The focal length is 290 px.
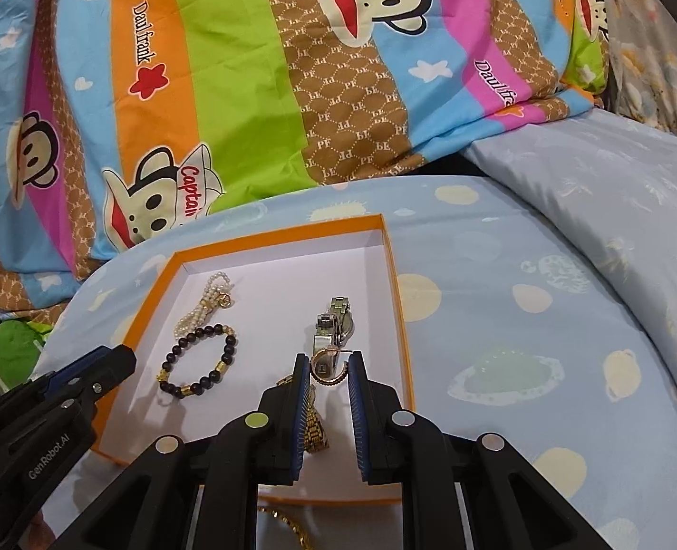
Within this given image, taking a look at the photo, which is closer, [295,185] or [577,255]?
[577,255]

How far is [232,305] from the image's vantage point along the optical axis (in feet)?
0.77

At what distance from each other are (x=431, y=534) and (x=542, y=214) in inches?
12.30

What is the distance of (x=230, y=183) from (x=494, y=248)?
1.135 ft

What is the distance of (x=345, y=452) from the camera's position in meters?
0.13

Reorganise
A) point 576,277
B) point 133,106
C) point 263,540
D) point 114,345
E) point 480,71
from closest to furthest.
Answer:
point 263,540, point 576,277, point 114,345, point 133,106, point 480,71

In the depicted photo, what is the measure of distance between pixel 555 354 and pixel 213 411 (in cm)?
22.2

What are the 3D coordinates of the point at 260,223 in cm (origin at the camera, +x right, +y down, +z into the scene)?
(-9.1, -6.1, 33.4)

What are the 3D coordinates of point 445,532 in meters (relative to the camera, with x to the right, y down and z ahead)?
(0.022, 0.049, 0.038)

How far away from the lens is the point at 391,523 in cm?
9.9

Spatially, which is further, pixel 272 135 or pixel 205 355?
pixel 272 135

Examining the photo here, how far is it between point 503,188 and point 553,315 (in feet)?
0.66

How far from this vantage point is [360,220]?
24.4 centimetres

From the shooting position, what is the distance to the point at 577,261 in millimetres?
194

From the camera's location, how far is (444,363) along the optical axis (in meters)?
0.16

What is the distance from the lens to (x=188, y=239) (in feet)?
1.11

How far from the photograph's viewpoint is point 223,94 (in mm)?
346
